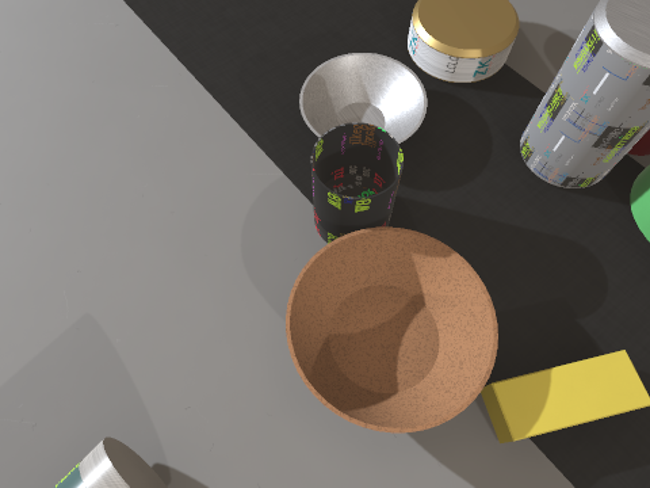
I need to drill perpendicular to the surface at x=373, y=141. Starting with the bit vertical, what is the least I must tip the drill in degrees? 90
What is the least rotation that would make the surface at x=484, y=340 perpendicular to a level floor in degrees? 26
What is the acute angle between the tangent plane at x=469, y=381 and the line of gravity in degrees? 28
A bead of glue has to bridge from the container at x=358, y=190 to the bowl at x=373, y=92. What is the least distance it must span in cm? 1
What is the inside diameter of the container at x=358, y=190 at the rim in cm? 5
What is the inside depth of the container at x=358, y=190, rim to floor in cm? 7
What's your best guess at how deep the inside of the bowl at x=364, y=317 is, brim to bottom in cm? 4
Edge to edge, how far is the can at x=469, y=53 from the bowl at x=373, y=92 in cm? 3
